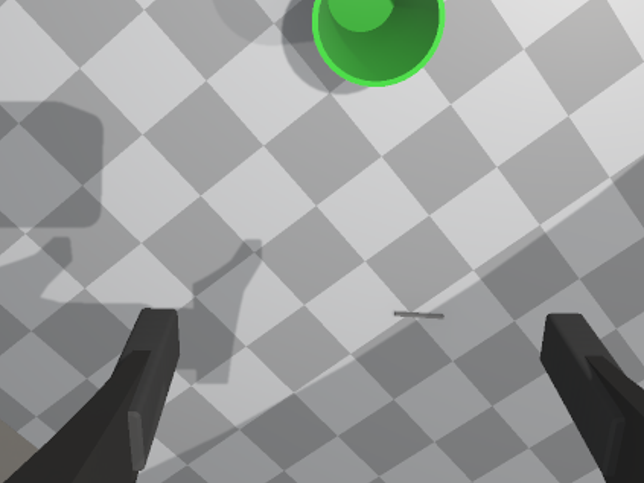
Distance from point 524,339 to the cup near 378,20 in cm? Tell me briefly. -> About 26.9 cm apart.
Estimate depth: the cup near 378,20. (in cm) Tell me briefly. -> 45.7 cm, roughly.
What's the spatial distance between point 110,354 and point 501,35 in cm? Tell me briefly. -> Estimated: 36.2 cm.
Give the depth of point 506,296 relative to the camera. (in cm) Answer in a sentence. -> The camera is 55.3 cm from point 506,296.
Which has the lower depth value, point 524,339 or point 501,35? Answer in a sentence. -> Point 501,35 is closer to the camera.
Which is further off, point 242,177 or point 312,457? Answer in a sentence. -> It would be point 312,457.
